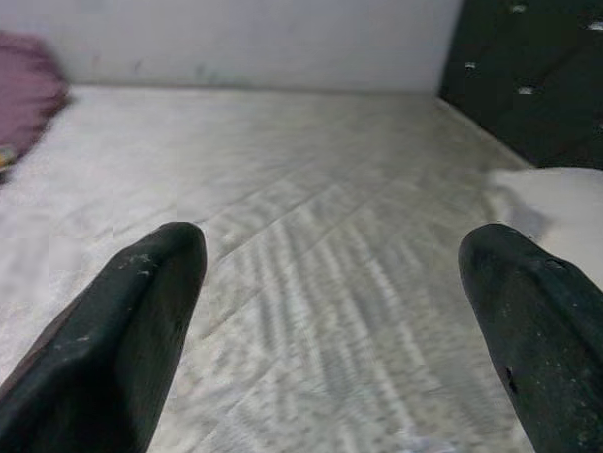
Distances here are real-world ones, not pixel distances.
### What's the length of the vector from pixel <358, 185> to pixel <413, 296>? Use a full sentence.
A string stretched from pixel <358, 185> to pixel <413, 296> would measure 327 millimetres.

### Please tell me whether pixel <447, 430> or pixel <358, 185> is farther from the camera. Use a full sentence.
Out of pixel <447, 430> and pixel <358, 185>, the one further from the camera is pixel <358, 185>.

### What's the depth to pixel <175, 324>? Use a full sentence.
The depth of pixel <175, 324> is 83 millimetres.

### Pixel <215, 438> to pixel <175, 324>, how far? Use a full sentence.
Taking depth into account, pixel <215, 438> and pixel <175, 324> are 414 millimetres apart.

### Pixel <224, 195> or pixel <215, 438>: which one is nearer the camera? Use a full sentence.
Comparing pixel <224, 195> and pixel <215, 438>, the smaller distance from the camera belongs to pixel <215, 438>.

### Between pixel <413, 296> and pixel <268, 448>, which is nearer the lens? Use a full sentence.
Looking at pixel <268, 448> and pixel <413, 296>, the camera sits closer to pixel <268, 448>.

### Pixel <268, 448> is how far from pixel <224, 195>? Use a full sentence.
Measured point to point, pixel <224, 195> and pixel <268, 448> are 490 millimetres apart.

